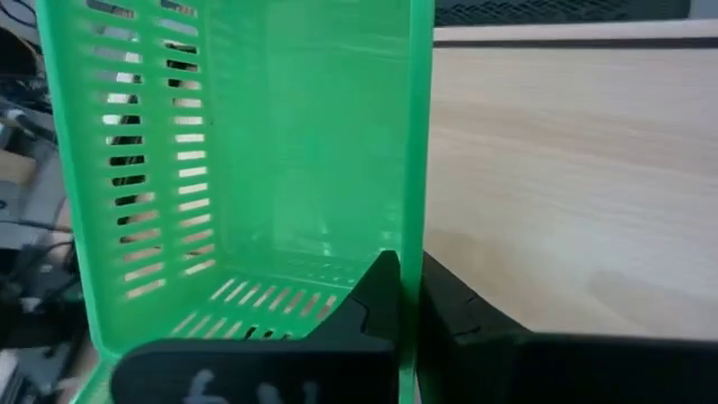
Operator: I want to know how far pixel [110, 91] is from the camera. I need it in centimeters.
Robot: I'd estimate 12.9 cm.
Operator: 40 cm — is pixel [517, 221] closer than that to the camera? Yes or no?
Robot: yes
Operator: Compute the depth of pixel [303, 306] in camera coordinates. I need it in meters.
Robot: Maybe 0.160 m.
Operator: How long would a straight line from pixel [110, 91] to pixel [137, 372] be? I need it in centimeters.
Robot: The distance is about 13.1 cm.
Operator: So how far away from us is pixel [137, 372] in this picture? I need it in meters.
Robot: I'd estimate 0.034 m.
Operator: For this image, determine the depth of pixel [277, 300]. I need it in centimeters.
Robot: Its depth is about 16.3 cm.
